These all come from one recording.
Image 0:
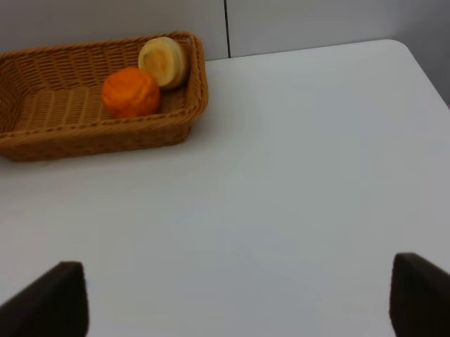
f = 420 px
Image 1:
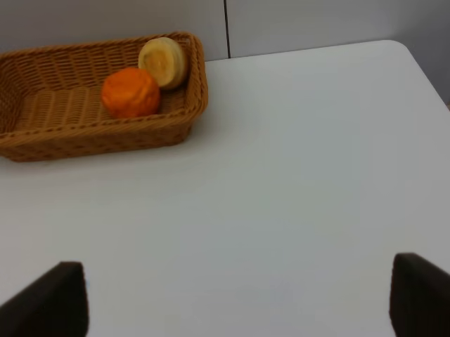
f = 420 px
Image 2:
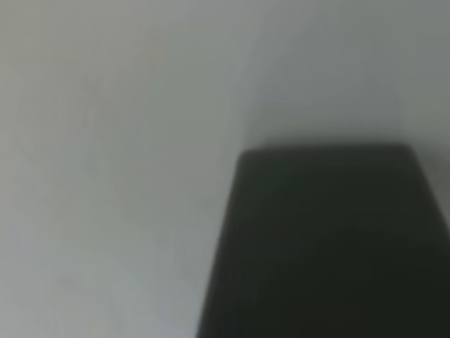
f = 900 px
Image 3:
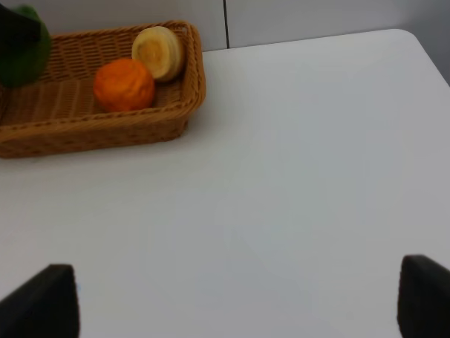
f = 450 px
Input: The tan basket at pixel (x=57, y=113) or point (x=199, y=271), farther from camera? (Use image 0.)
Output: The tan basket at pixel (x=57, y=113)
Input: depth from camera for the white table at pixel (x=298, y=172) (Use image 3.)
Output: Around 49.7 cm
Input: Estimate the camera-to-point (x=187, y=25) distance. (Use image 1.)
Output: Around 63.0 cm
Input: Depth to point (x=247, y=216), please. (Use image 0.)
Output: Around 45.8 cm
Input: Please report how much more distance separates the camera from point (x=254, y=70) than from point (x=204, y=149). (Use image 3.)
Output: Around 10.7 cm
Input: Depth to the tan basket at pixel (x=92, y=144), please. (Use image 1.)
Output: Around 51.9 cm
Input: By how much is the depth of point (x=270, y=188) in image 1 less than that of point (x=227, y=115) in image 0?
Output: 9.9 cm
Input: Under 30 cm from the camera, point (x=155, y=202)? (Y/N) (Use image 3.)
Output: N
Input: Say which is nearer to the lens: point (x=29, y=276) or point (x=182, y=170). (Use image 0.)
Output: Point (x=29, y=276)
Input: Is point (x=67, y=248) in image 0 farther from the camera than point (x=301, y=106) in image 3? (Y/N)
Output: N
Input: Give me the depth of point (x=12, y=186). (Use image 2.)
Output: Around 17.2 cm
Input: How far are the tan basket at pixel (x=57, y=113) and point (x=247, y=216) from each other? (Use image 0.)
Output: Around 32.0 cm
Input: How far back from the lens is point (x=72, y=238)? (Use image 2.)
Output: Around 17.5 cm
